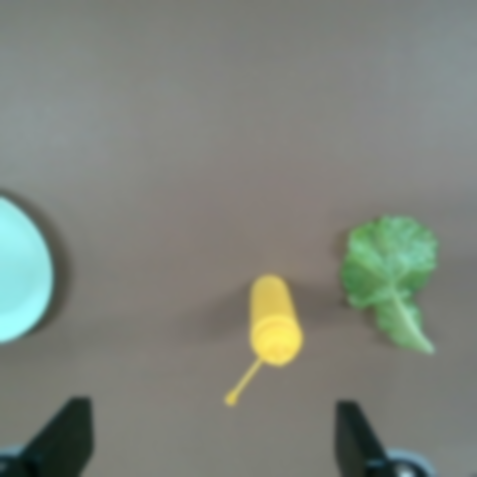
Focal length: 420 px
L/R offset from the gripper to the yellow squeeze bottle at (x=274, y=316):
0.04 meters right
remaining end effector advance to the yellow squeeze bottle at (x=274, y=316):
0.22 meters
